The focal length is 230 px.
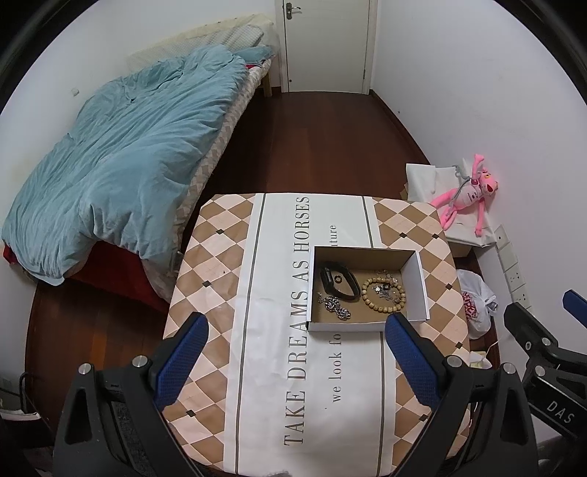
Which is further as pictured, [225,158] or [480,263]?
[225,158]

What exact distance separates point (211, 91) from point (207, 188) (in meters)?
0.595

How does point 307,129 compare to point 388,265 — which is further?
point 307,129

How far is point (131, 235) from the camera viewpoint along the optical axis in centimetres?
36.6

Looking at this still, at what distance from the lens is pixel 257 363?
320 mm

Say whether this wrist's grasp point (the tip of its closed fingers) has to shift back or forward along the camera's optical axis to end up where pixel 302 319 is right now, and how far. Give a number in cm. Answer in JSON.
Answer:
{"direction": "forward", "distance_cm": 22.7}

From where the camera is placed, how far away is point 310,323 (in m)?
0.296

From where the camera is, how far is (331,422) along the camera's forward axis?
0.265 metres

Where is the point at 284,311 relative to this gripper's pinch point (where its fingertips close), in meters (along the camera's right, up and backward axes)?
(-0.018, -0.068, -0.235)

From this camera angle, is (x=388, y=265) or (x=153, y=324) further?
(x=153, y=324)

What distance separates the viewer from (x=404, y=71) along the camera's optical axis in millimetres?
1128

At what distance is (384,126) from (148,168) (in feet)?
5.832

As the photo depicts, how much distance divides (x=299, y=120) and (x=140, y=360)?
6.066 feet

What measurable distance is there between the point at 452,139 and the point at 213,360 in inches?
52.65

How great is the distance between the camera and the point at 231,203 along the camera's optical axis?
0.498 m

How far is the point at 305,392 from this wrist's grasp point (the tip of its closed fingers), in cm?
24.5

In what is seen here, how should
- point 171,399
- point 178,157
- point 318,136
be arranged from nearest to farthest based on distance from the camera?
point 171,399 → point 178,157 → point 318,136

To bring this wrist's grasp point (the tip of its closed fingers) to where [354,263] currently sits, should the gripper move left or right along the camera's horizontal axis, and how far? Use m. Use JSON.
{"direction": "right", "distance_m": 0.102}

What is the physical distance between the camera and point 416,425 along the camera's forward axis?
24.4 cm

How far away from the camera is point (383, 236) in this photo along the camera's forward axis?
43.7 cm

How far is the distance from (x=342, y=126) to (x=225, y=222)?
146.5cm

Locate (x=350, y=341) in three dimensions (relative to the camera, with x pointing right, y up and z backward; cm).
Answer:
(8.9, -14.7, -33.4)

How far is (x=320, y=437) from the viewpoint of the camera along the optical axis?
252mm

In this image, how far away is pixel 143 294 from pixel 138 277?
0.079 meters

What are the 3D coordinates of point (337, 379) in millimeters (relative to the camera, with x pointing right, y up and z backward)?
(65, -200, -303)

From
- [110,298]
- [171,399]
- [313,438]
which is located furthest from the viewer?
[110,298]

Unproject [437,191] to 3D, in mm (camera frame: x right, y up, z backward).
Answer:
(653, 267, -858)
